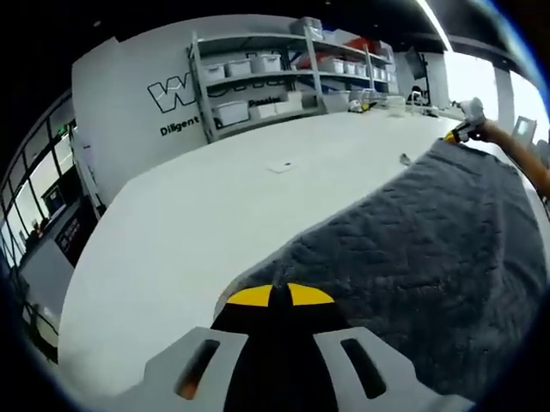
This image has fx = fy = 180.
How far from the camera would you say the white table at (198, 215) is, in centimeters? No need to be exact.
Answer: That's 24 cm.
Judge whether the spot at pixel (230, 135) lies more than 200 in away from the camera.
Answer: nope
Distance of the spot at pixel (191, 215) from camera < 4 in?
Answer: nope
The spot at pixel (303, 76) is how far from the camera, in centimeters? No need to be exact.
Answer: Close to 251 cm.
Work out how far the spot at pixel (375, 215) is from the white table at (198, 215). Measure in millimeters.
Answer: I get 221 mm.
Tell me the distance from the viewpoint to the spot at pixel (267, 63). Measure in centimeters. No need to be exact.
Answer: Estimated at 166 cm.
